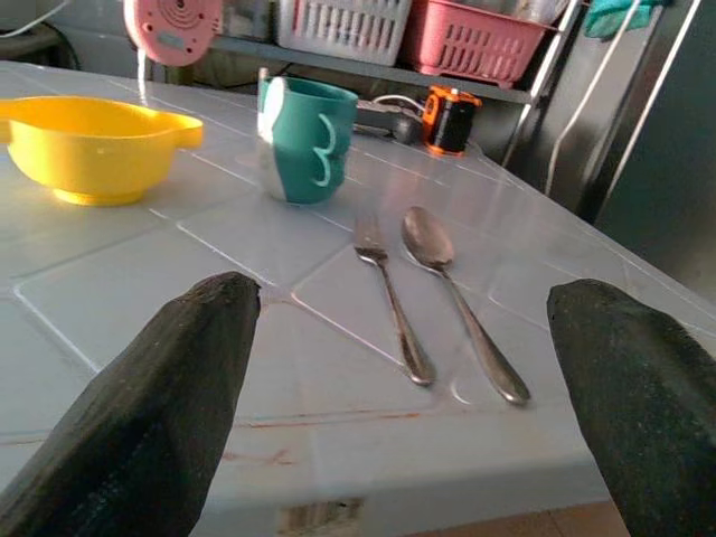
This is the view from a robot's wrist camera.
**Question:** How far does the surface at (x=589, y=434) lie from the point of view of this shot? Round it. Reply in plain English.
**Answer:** Depth: 8 cm.

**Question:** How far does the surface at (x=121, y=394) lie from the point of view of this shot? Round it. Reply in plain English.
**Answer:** Depth: 6 cm.

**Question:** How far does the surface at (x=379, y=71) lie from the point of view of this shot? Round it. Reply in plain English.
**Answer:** Depth: 81 cm.

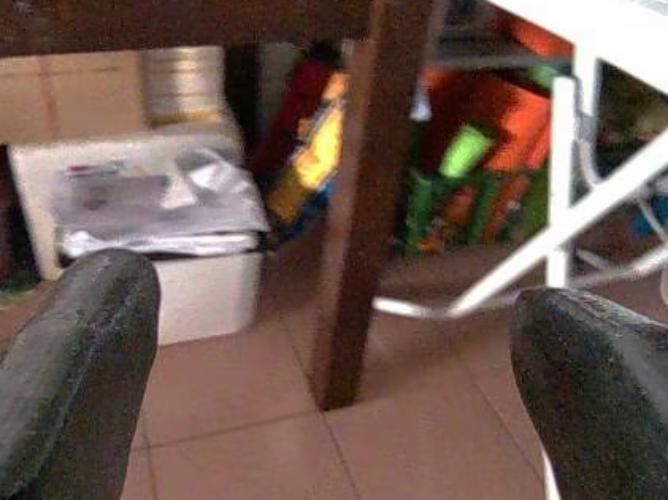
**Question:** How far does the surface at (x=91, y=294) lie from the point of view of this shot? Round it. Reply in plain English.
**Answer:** Depth: 8 cm.

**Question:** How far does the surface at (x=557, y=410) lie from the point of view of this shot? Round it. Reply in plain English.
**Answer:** Depth: 9 cm.

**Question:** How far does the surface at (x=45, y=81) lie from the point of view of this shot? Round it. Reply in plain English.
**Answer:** Depth: 96 cm.

